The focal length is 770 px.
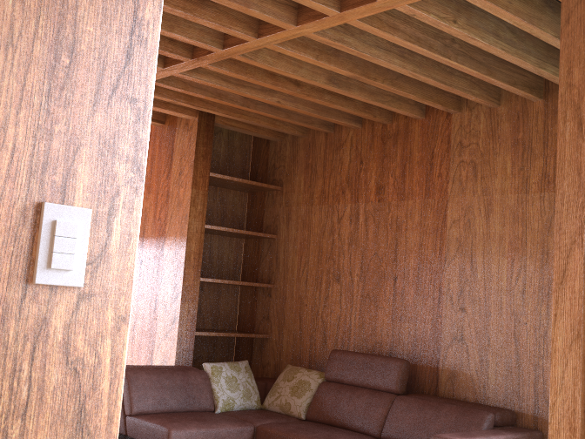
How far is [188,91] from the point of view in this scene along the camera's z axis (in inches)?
189

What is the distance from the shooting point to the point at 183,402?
484cm

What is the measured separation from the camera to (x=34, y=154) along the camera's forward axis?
1175mm

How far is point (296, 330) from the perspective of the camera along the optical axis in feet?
18.6

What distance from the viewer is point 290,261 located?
582 centimetres

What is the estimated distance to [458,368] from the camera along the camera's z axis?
461 centimetres

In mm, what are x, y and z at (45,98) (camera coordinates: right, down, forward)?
(-385, -188, 1189)

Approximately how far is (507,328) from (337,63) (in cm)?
177

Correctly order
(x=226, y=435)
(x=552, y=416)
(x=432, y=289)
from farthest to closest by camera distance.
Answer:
(x=432, y=289), (x=226, y=435), (x=552, y=416)

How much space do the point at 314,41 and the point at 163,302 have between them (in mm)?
2390

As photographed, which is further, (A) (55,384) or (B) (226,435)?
(B) (226,435)

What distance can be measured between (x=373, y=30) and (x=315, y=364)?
108 inches

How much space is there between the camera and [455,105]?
479cm

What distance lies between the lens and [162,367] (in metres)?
5.01

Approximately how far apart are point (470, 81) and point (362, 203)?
49.9 inches

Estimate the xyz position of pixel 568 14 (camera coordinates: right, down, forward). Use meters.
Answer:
(0.90, -0.67, 2.50)

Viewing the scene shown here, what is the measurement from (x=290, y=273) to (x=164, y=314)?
38.9 inches

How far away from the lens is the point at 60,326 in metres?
1.20

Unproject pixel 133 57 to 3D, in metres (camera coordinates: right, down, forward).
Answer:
(-0.27, -0.27, 1.30)

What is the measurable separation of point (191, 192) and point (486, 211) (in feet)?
6.71

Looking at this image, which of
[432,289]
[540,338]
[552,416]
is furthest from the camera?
[432,289]

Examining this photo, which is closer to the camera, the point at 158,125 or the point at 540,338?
the point at 540,338

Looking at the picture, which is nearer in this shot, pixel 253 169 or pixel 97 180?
pixel 97 180
